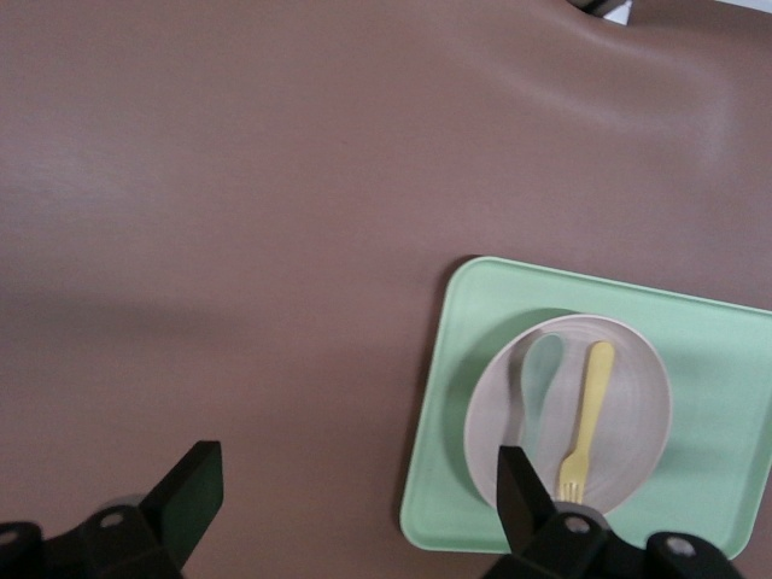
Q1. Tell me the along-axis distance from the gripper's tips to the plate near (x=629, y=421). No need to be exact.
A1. 10 inches in the pointing direction.

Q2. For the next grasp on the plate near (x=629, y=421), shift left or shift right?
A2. Right, as far as I can tell.

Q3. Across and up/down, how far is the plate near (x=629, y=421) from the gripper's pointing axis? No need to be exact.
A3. Shift 9 inches right and 3 inches down.

